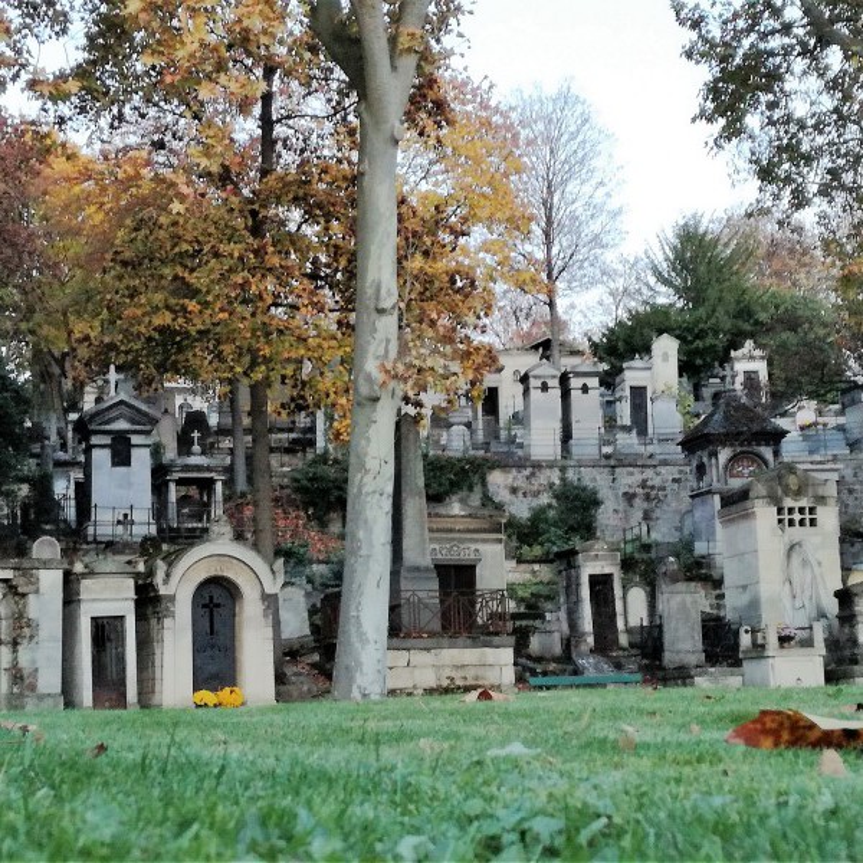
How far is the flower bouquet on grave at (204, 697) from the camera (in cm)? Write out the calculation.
Opposite edges: (192, 699), (218, 699)
Real span ≈ 33.8 cm
Apparent span = 218 - 192 = 26 px
Focal length ≈ 1330 px
Depth = focal length * real span / apparent span = 1330 * 33.8 / 26 = 1729.0 cm
